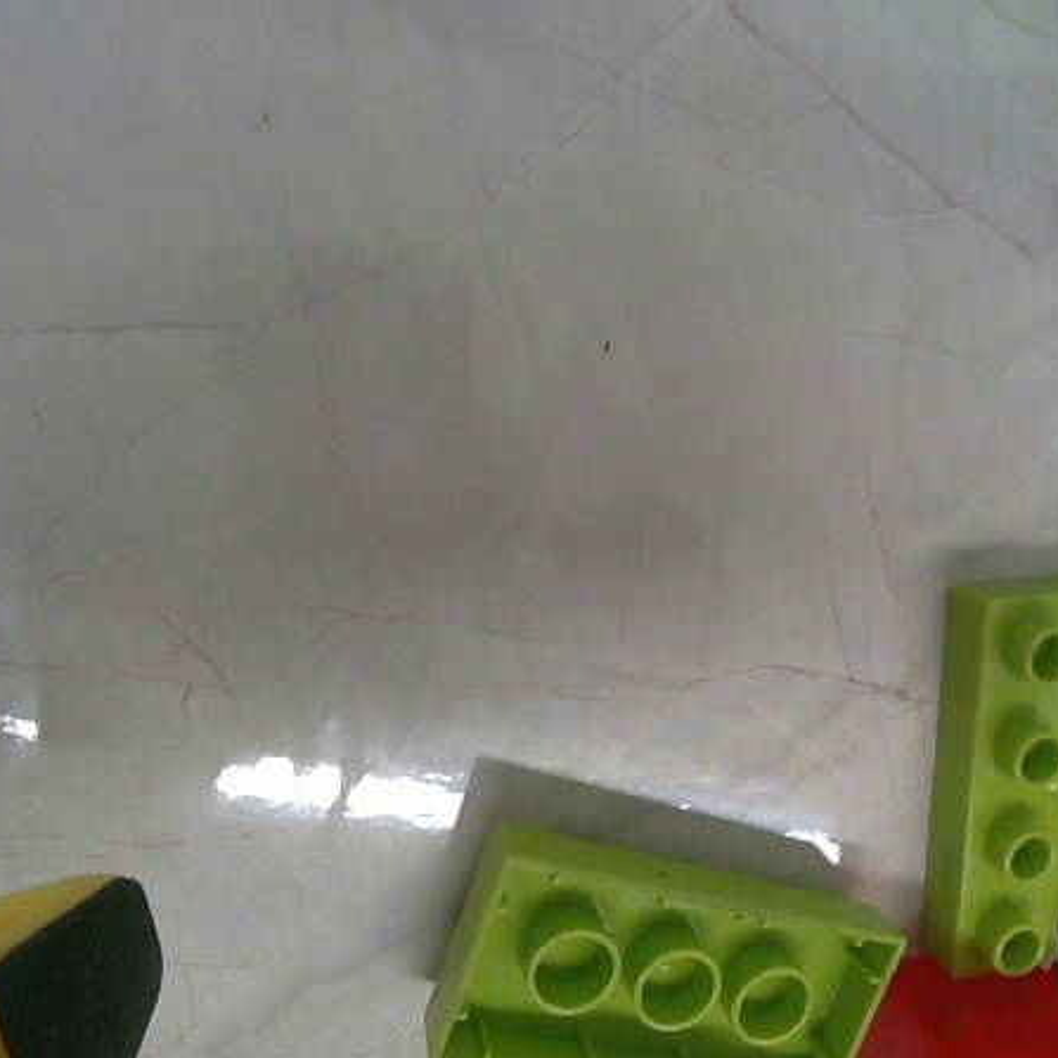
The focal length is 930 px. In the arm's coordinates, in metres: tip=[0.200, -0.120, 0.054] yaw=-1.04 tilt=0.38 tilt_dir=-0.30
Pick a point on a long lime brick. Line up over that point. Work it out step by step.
Long lime brick: at (569, 945)
Where the gripper would land: (525, 768)
Offset right in the image ≈ 0.004 m
Offset up in the image ≈ -0.023 m
Image right, in the arm's axes = (cos(yaw), sin(yaw)) = (cos(-1.04), sin(-1.04)) = (0.506, -0.862)
Image up, in the arm's axes = (-sin(yaw), cos(yaw)) = (0.862, 0.506)
Move = offset right × image right + offset up × image up = 0.004 × (0.506, -0.862) + (-0.023) × (0.862, 0.506) = (-0.018, -0.015) m
Target = tip + move = (0.200, -0.120) + (-0.018, -0.015) = (0.182, -0.135) m
Distance to move = √((-0.018)² + (-0.015)²) = 0.023 m
Lined up to begin with (within 0.02 m)? 0.023 ≥ 0.02, so no
